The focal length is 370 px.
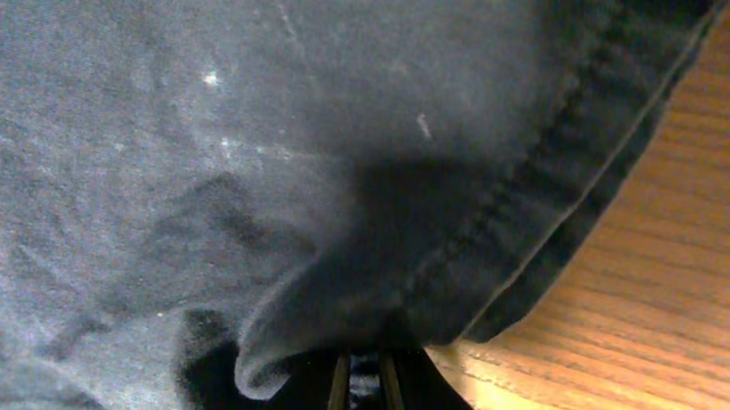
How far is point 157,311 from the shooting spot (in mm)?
104

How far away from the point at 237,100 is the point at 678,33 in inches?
3.58

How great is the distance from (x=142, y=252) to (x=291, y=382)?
0.065 meters

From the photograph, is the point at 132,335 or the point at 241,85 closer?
the point at 241,85

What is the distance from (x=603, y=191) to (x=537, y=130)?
0.78 inches

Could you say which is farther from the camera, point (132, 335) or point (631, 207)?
point (132, 335)

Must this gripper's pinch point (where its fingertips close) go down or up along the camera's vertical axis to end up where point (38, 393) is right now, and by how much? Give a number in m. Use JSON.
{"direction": "down", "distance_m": 0.029}

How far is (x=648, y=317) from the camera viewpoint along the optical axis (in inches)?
3.33

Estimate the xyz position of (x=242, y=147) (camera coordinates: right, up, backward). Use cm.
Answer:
(-2.9, 1.4, -9.0)

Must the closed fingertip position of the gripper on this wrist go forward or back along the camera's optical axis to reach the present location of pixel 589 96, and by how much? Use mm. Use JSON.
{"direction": "back", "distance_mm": 20}

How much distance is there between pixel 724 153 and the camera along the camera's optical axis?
0.075 m

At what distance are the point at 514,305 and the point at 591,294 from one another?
0.018 m

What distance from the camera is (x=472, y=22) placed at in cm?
7.4

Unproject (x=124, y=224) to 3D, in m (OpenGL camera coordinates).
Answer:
(-0.065, -0.006, -0.101)

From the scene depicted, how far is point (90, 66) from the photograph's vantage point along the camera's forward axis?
92 millimetres

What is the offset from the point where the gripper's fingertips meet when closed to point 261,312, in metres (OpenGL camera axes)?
(-0.027, 0.006, -0.004)

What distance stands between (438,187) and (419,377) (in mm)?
41

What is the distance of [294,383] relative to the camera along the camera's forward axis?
0.062 metres

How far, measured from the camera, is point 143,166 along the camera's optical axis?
0.317 ft

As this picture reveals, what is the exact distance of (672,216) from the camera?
0.259ft

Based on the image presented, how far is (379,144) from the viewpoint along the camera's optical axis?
0.278 ft

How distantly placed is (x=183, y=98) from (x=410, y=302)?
0.244 ft

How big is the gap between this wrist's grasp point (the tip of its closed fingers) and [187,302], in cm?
4.9

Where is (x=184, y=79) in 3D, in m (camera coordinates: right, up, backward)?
(-0.043, 0.030, -0.089)
